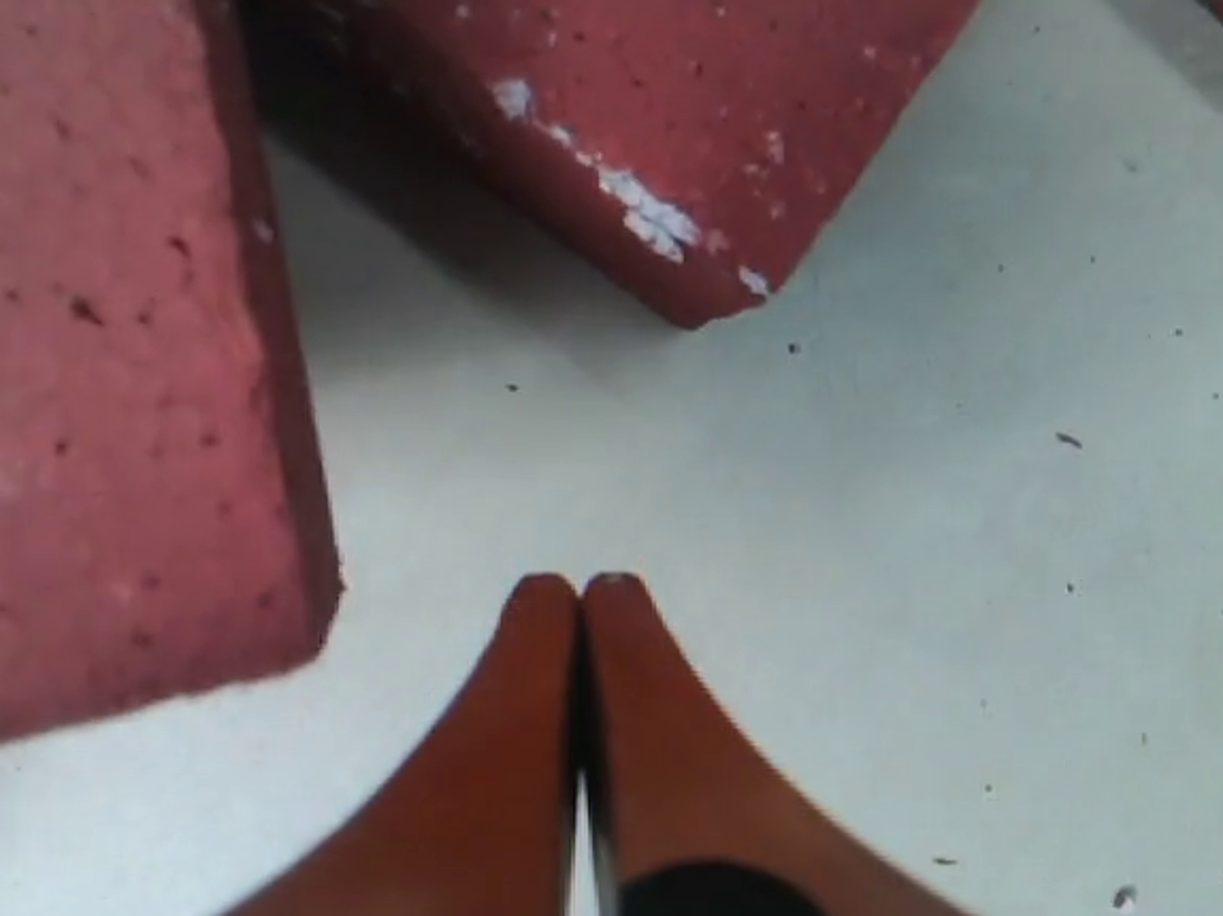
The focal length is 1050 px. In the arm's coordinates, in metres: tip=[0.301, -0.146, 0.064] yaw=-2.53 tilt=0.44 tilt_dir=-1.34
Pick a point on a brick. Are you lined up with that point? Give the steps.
Brick: pixel (678, 86)
Going straight down, the gripper lands at: (507, 574)
Error right in the picture ≈ 0.015 m
Error up in the picture ≈ 0.072 m
Picture right, in the arm's axes = (cos(yaw), sin(yaw)) = (cos(-2.53), sin(-2.53)) = (-0.819, -0.574)
Picture up, in the arm's axes = (-sin(yaw), cos(yaw)) = (0.574, -0.819)
Move = error right × picture right + error up × picture up = 0.015 × (-0.819, -0.574) + 0.072 × (0.574, -0.819) = (0.029, -0.068) m
Goal = tip + move = (0.301, -0.146) + (0.029, -0.068) = (0.330, -0.214) m
Distance to move = √(0.029² + (-0.068)²) = 0.074 m
Lined up (within 0.02 m)? 0.074 ≥ 0.02, so no
